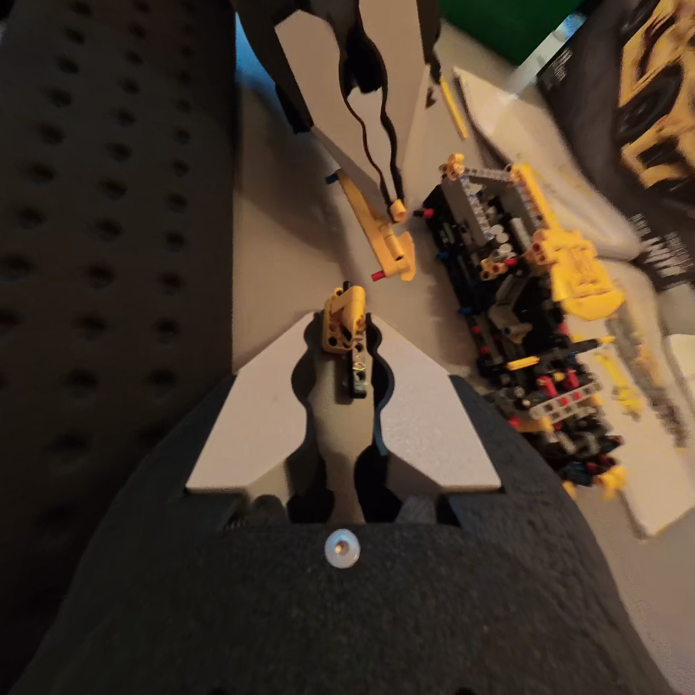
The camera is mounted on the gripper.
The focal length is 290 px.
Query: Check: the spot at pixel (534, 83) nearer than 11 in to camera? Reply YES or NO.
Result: NO
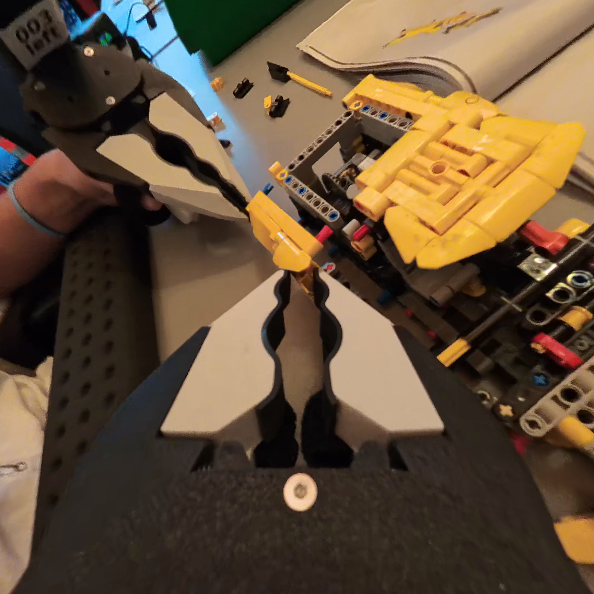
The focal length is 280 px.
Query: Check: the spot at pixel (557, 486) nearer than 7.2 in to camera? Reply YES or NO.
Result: YES
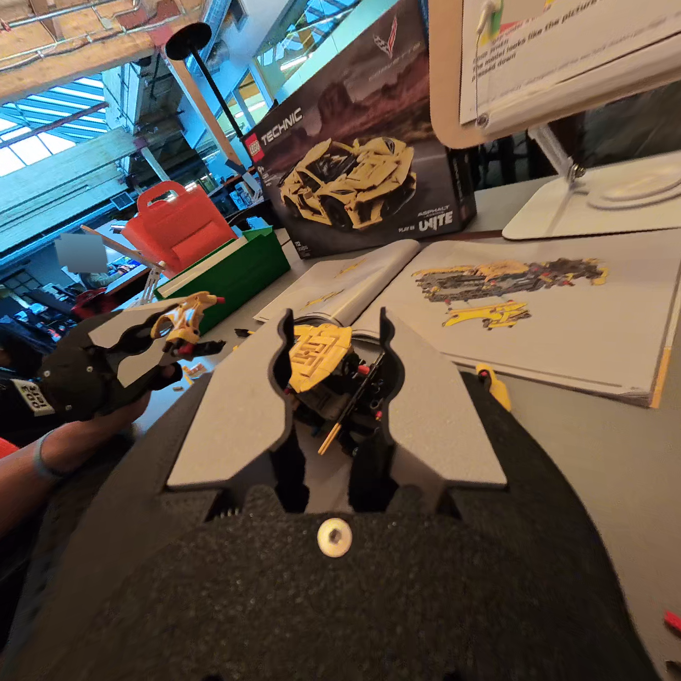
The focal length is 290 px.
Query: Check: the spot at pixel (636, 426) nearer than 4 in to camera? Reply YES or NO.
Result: NO
